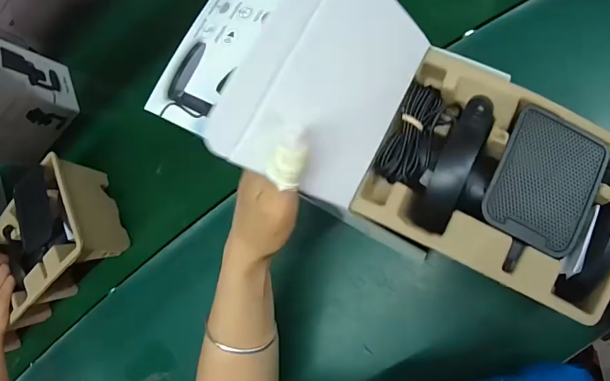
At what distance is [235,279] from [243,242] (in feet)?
0.113

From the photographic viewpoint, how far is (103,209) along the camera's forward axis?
50.8 centimetres

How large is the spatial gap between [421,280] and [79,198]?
0.407 m

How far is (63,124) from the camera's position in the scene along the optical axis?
23.02 inches

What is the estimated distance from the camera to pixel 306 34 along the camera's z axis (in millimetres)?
231

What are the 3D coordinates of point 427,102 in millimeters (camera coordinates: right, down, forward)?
(98, -73, 325)

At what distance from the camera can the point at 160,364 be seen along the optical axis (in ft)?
1.622

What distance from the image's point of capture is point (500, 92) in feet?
0.969

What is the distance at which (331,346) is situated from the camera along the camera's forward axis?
0.417m

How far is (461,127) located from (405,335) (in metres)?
0.211

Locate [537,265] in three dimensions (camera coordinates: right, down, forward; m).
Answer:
(0.170, 0.051, 0.269)

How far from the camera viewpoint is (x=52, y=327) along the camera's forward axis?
1.853ft

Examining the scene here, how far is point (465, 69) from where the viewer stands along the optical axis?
0.987ft

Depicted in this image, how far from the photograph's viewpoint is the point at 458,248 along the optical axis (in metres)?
0.293

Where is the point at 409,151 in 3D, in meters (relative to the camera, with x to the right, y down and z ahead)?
(0.082, -0.031, 0.323)
